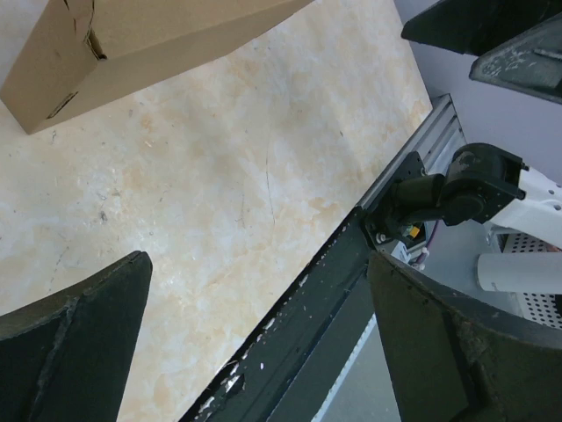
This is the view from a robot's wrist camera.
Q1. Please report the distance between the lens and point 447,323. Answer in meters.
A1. 0.089 m

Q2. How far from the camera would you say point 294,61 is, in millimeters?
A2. 438 mm

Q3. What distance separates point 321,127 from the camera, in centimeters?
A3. 46.1 cm

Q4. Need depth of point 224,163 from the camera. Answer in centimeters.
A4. 35.2 cm

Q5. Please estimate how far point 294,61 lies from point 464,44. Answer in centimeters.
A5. 18.2 cm

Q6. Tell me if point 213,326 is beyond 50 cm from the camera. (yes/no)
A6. no

